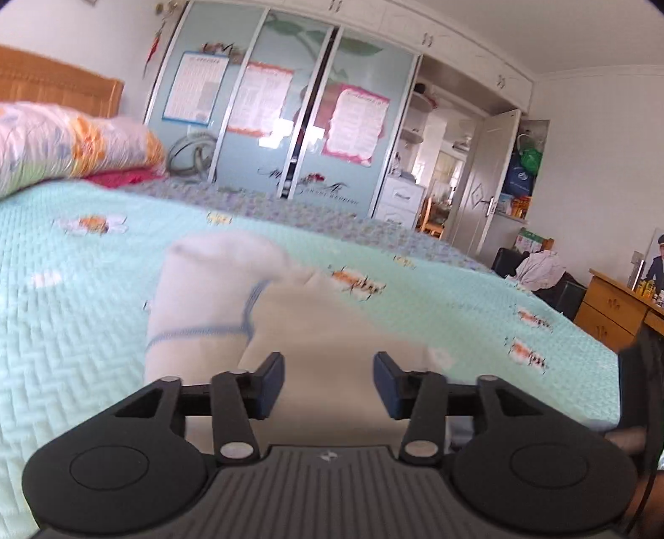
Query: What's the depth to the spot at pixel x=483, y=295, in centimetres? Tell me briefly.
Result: Close to 85.3 cm.
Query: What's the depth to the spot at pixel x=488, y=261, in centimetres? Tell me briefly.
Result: Close to 258.5 cm.
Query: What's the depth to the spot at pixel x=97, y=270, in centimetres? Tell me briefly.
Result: Close to 36.0 cm.
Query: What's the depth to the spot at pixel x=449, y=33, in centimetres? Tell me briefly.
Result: Close to 210.1 cm.
